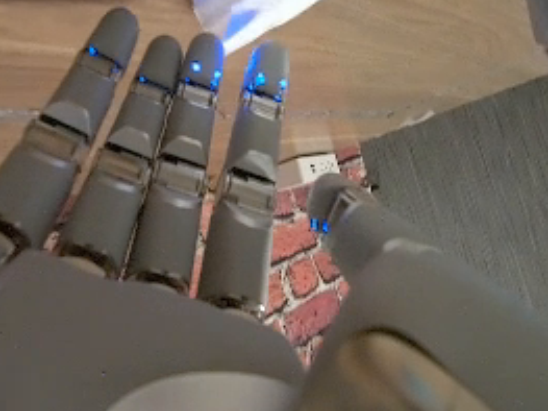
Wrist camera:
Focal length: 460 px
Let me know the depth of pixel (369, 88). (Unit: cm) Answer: The camera is 40.6 cm from pixel (369, 88).
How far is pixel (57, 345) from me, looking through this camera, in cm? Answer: The depth is 5.7 cm.
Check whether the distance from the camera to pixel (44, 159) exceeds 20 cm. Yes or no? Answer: no
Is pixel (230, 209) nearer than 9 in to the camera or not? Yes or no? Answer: yes
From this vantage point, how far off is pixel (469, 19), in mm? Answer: About 302 mm.
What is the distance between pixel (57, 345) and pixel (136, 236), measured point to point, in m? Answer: Estimated: 0.044 m.
